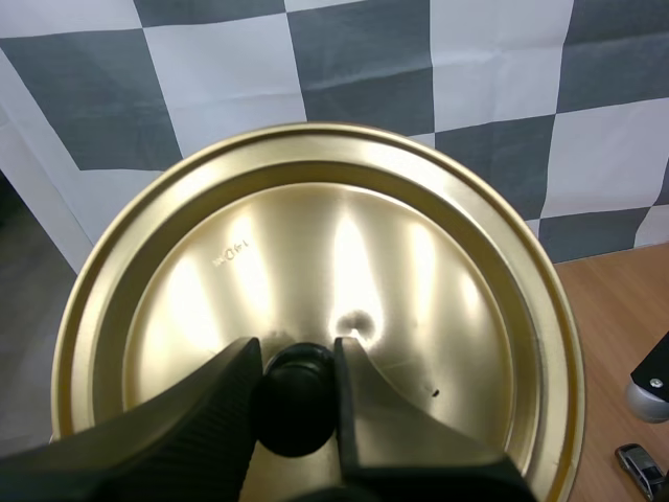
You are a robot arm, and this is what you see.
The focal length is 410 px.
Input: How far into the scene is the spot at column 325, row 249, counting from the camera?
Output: 6.0 in.
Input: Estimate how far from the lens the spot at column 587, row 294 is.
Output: 23.3 in.
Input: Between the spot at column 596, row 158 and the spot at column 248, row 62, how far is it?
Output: 18.3 in.
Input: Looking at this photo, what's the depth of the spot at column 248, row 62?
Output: 17.9 in.
